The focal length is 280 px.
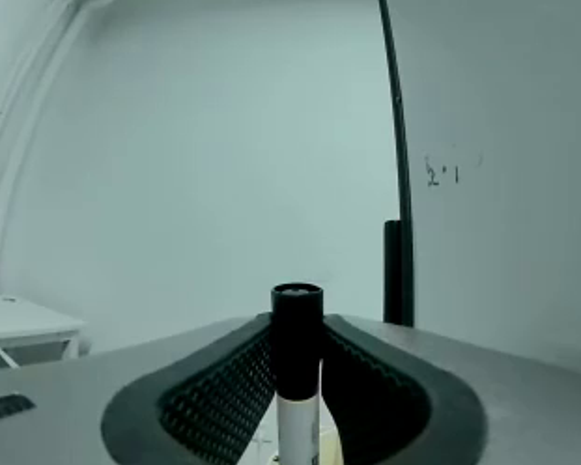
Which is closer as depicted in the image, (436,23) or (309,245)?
(436,23)

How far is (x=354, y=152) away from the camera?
146.4 cm

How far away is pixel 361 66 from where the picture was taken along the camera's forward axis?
1.526 m

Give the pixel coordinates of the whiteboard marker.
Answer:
[294, 441]

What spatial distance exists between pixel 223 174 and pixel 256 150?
0.228 meters

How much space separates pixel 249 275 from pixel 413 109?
128.8cm

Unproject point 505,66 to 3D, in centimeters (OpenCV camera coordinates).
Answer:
(10.6, -7.5, 10.1)

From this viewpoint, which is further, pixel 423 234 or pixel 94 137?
pixel 94 137

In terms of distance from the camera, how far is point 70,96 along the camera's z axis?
1617 millimetres

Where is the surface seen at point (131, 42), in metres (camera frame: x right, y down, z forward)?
(-1.229, -1.383, 1.651)

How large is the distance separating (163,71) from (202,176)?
84.7 cm

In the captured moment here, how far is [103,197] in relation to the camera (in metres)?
1.513

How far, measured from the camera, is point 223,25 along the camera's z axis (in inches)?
63.78

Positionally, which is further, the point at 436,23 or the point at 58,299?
the point at 58,299

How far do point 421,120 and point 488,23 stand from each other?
10.0 centimetres

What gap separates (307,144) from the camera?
4.863 feet

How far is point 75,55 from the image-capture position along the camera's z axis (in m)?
1.653

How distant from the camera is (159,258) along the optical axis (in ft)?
4.772
